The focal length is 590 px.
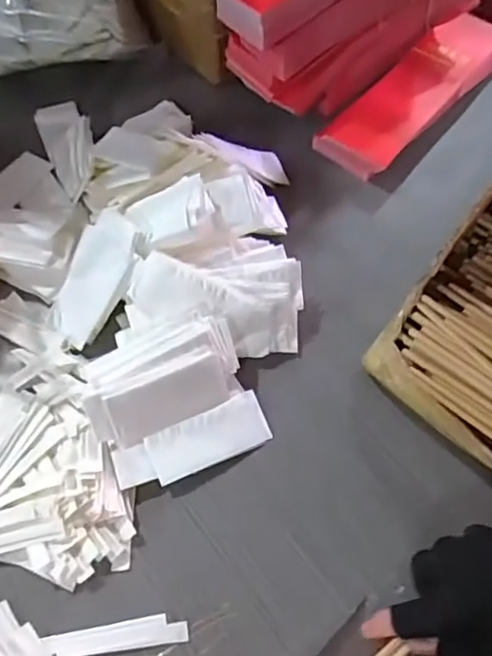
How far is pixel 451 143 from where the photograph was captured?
644mm

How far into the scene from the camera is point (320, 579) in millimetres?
434

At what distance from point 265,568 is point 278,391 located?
0.145 m

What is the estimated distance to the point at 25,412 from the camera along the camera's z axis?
484 millimetres

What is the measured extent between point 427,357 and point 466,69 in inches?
15.64

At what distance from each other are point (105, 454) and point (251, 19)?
42.1 cm

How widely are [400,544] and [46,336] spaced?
1.133 feet

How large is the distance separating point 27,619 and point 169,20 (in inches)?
24.64

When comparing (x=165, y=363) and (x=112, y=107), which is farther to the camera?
(x=112, y=107)

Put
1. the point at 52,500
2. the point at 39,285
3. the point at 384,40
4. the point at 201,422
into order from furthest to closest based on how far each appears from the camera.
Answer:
1. the point at 384,40
2. the point at 39,285
3. the point at 201,422
4. the point at 52,500

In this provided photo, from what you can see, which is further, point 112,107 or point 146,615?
point 112,107

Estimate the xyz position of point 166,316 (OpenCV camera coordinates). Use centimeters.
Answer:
(-6.7, -1.0, 50.2)

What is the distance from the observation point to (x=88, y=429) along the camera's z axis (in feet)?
1.525

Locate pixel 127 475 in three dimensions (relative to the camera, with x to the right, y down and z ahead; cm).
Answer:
(-9.3, 11.6, 46.1)

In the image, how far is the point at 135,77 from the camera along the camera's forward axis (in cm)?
71.8

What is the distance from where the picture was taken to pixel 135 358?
47.0cm

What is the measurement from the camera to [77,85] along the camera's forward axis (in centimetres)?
70.9

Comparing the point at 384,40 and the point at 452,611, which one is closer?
the point at 452,611

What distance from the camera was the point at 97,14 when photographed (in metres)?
0.653

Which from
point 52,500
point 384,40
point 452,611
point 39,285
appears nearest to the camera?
point 452,611

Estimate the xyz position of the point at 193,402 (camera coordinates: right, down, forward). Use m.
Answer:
(-0.042, 0.059, 0.470)

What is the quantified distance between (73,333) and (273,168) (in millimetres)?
273

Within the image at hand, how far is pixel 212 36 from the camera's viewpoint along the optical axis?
654mm
